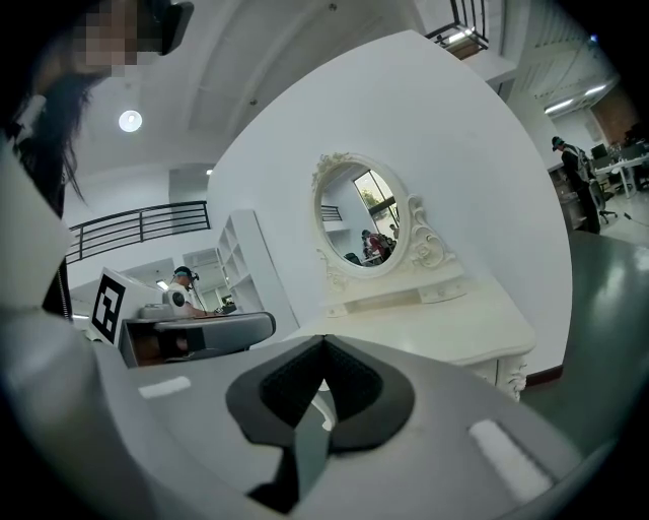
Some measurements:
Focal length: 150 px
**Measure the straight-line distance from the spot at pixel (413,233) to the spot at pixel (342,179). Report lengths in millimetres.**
405 mm.

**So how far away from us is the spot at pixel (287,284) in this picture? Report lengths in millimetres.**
1141 mm.

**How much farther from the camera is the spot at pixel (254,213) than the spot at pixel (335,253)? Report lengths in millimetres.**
422 mm.

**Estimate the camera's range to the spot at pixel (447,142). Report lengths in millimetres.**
368 mm.

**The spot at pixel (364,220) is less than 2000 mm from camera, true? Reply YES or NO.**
YES.

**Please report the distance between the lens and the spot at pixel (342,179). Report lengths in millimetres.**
677 mm.

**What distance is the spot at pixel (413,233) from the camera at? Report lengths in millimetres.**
537 mm.

